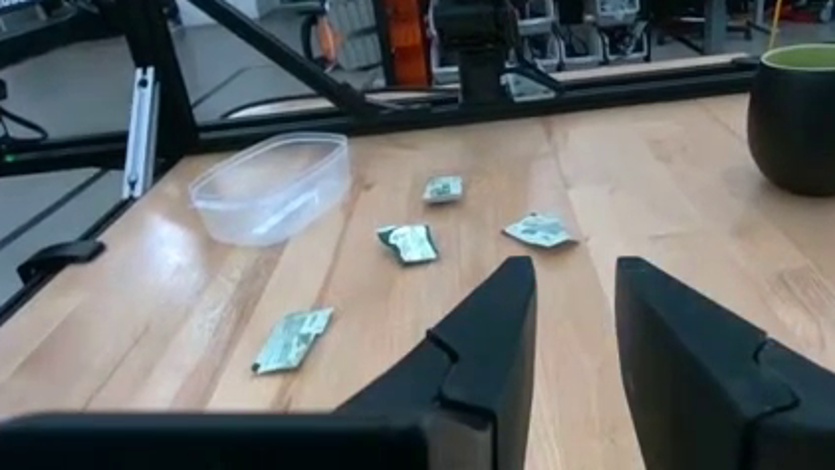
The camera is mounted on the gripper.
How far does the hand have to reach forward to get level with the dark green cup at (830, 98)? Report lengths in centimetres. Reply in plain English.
About 35.6 centimetres, forward only.
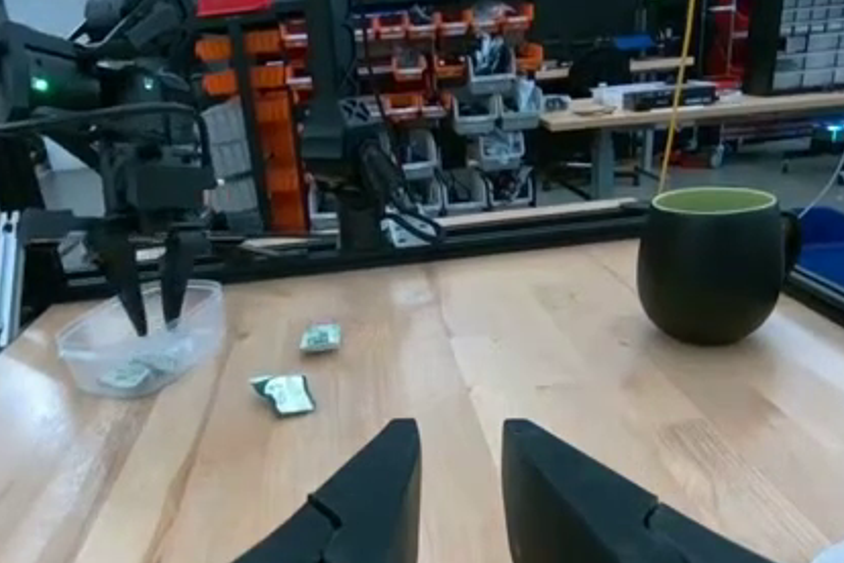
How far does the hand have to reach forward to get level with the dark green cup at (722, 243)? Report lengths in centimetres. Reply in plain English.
About 35.3 centimetres, forward only.
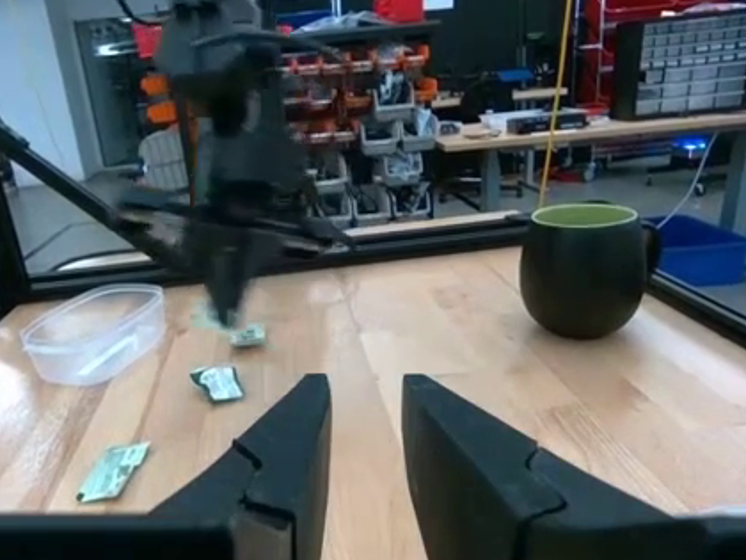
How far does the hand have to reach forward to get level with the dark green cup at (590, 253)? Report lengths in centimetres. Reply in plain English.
About 35.3 centimetres, forward only.
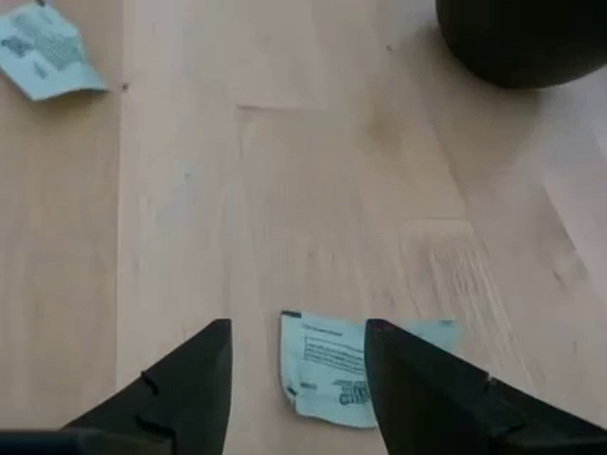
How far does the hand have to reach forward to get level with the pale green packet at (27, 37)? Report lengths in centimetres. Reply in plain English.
About 10.5 centimetres, forward only.
